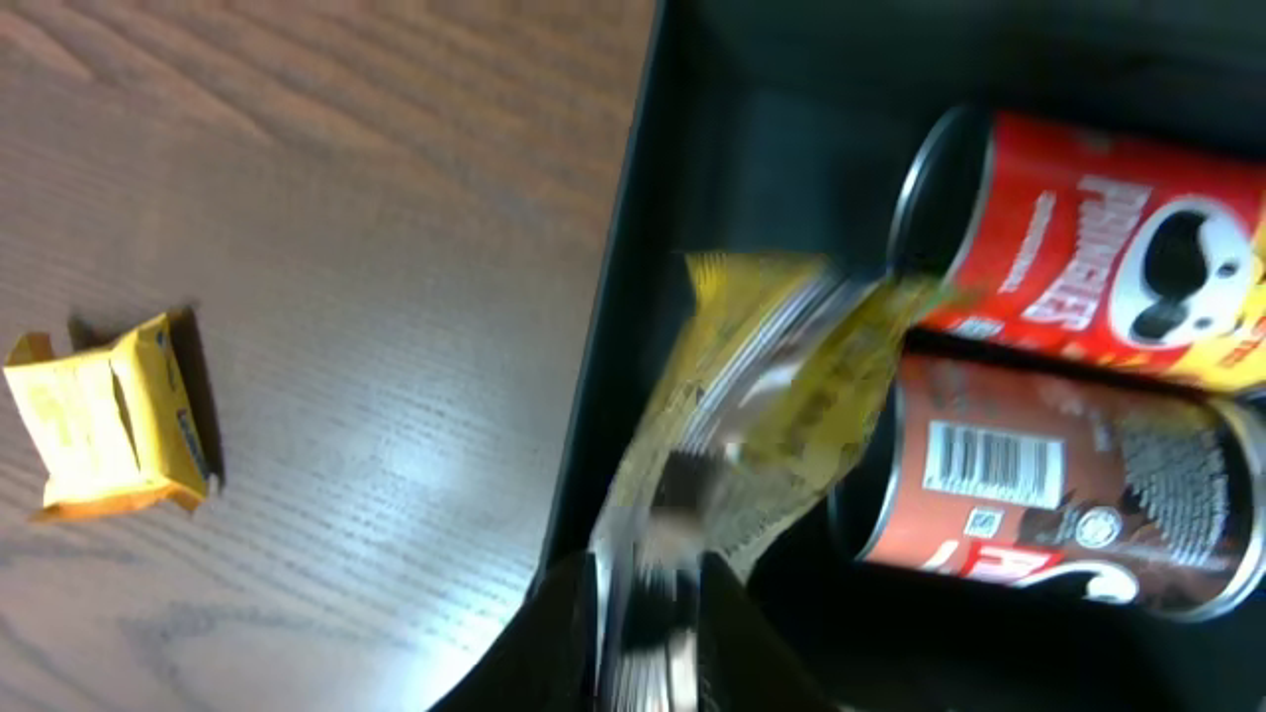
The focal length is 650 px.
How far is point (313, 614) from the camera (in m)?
0.27
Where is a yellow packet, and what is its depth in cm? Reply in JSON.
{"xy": [103, 398], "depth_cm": 23.1}
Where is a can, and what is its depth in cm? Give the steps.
Position in the image: (1075, 487)
Endpoints: (1039, 587), (1070, 380)
Apparent size = √((1070 - 1039)² + (587 - 380)²) = 209 px
Physical size ≈ 5.9 cm
Depth = focal length × physical size / apparent size = 650 × 5.9 / 209 = 18.3 cm
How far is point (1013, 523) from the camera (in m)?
0.17
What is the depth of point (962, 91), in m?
0.19
